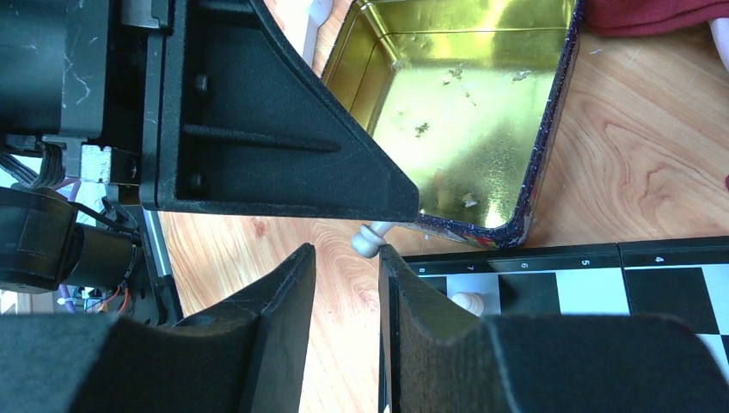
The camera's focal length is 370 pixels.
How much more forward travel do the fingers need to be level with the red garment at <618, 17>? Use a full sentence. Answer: The approach depth from the fingertips to the red garment at <618, 17> is about 15.3 cm.
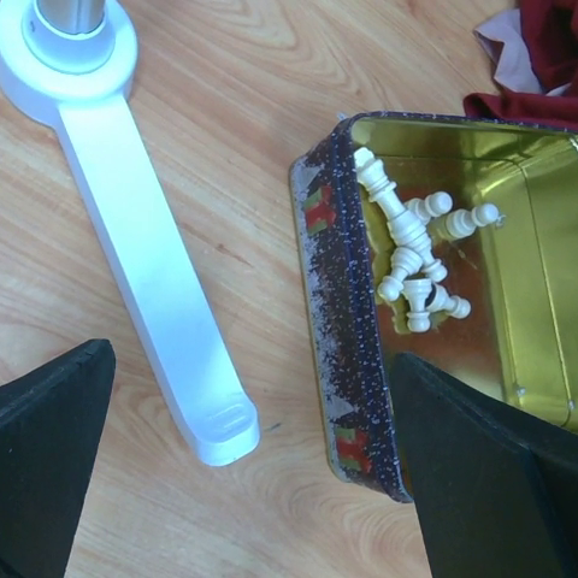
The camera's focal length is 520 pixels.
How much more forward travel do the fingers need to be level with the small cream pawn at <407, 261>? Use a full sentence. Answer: The approach depth from the fingertips to the small cream pawn at <407, 261> is about 10.5 cm.
